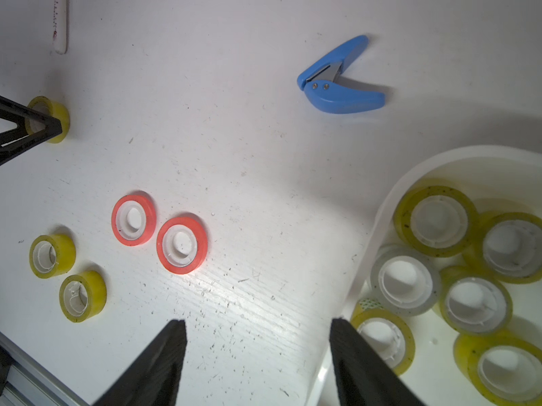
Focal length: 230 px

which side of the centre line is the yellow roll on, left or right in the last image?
left
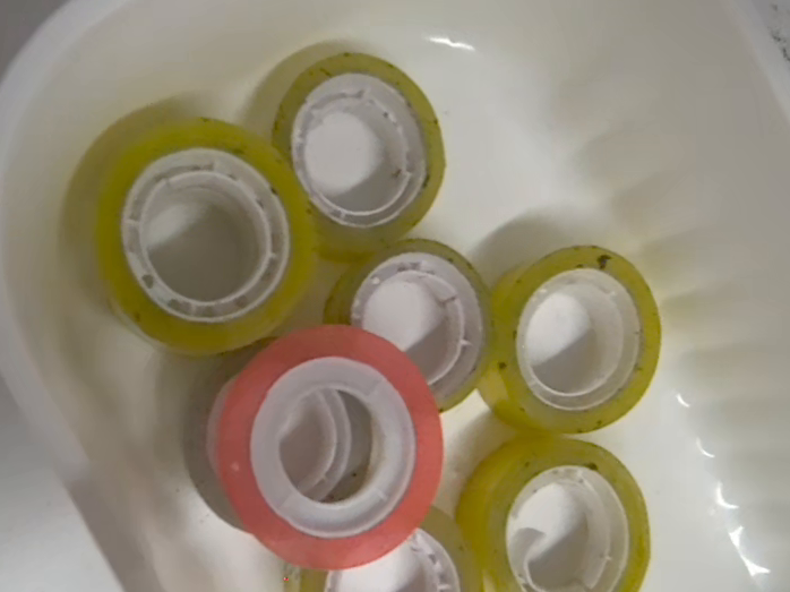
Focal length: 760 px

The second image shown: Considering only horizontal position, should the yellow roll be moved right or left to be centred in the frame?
left
